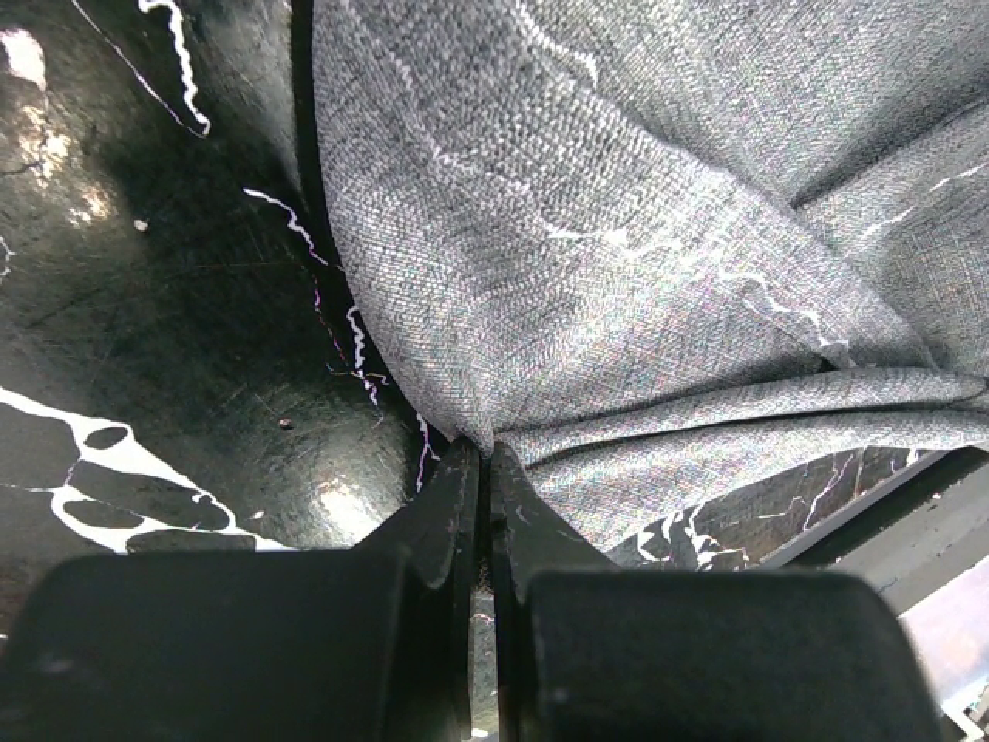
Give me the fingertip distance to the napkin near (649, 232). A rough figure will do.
It measures 6 centimeters.

